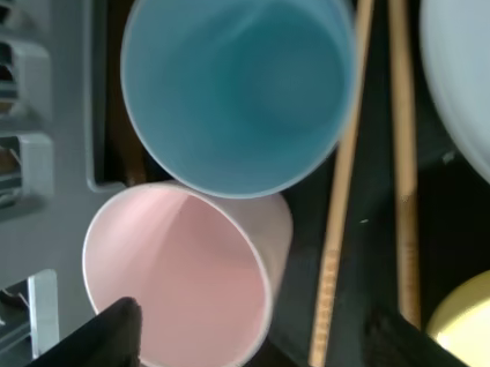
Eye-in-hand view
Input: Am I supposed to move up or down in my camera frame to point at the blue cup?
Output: up
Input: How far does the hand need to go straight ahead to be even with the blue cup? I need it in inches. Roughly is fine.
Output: 4
